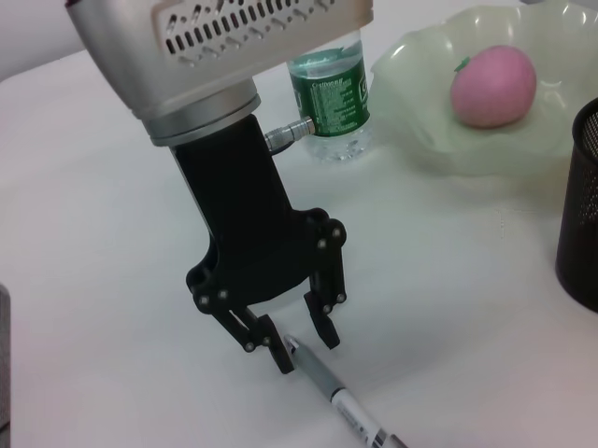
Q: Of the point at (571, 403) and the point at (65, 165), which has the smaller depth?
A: point at (571, 403)
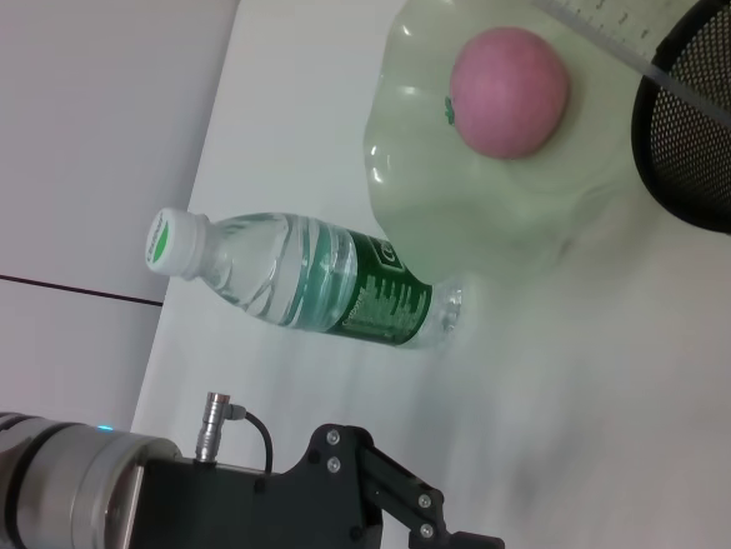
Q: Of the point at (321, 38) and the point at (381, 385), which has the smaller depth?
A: point at (381, 385)
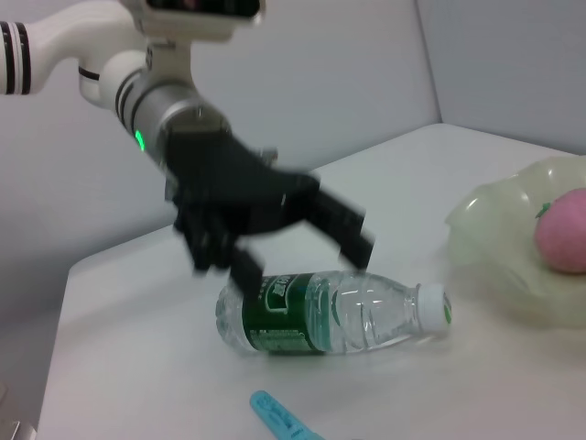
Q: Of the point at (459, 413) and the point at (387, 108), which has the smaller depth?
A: point at (459, 413)
